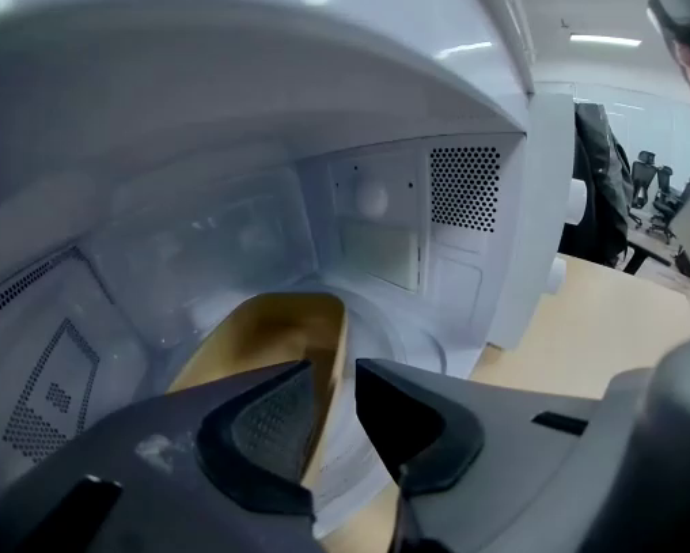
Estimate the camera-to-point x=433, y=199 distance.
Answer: 14.4 cm.
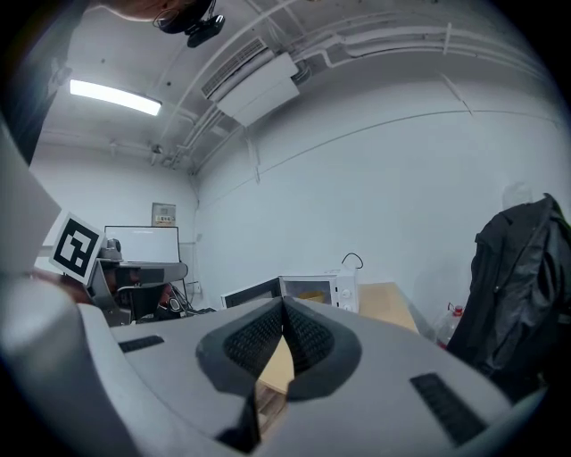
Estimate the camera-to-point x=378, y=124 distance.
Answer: 91.3 cm.
